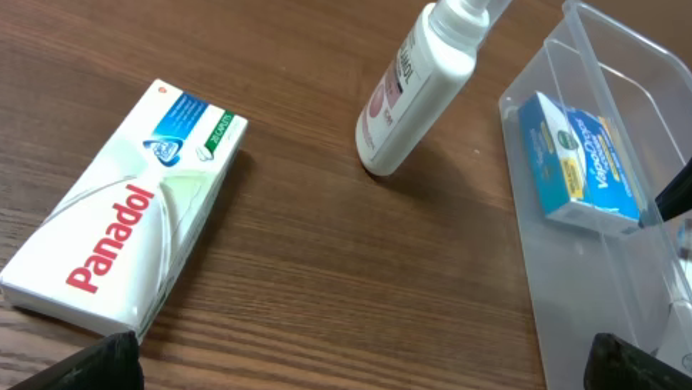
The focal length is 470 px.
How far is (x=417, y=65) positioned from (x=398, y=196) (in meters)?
0.092

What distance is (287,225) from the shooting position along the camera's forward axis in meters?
0.254

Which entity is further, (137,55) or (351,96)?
(351,96)

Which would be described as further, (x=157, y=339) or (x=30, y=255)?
(x=157, y=339)

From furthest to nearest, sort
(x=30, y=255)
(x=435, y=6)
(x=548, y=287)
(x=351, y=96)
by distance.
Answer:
(x=351, y=96), (x=548, y=287), (x=435, y=6), (x=30, y=255)

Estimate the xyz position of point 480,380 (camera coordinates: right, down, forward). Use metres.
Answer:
(0.073, 0.100, 0.246)

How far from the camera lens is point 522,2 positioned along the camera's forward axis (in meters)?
0.571

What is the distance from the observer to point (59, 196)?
0.214 metres

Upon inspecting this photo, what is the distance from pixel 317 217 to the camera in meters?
0.264

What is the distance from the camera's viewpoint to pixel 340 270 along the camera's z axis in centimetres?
25.1

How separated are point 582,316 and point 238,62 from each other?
262 mm

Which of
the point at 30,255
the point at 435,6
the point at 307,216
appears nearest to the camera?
the point at 30,255

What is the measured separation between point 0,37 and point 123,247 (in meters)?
0.150

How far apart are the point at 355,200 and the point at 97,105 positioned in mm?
150

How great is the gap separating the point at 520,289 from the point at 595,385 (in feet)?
0.711

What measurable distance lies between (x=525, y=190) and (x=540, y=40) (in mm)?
280

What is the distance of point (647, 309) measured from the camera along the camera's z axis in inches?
8.53

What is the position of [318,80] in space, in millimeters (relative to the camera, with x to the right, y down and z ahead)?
(-19, -81, 330)

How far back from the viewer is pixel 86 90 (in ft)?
0.820

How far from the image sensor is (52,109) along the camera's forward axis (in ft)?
0.775

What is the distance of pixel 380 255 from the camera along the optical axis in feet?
0.878

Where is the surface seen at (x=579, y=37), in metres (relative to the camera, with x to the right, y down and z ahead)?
(0.162, -0.108, 0.310)
